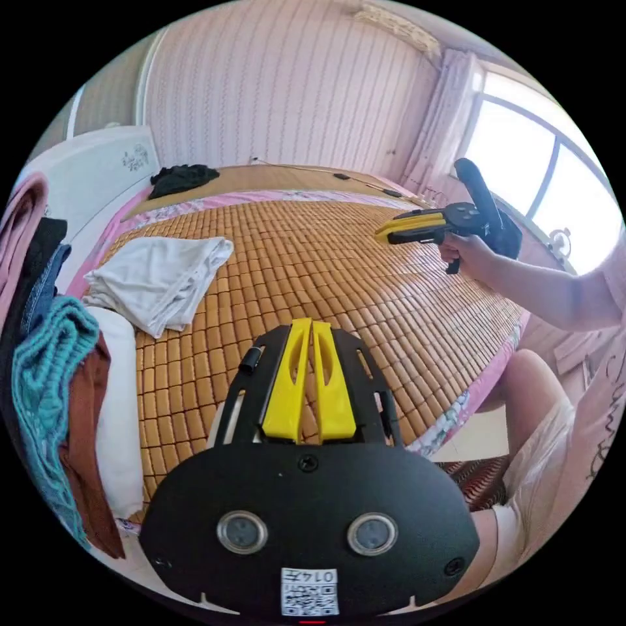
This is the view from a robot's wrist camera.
depth to the spot at pixel (240, 431) ... 2 inches
depth to the spot at pixel (200, 171) ... 28 inches
depth to the spot at pixel (382, 452) ... 2 inches
depth to the spot at pixel (339, 387) ... 3 inches
the spot at pixel (240, 431) → the spot at pixel (282, 468) length ... 1 inch
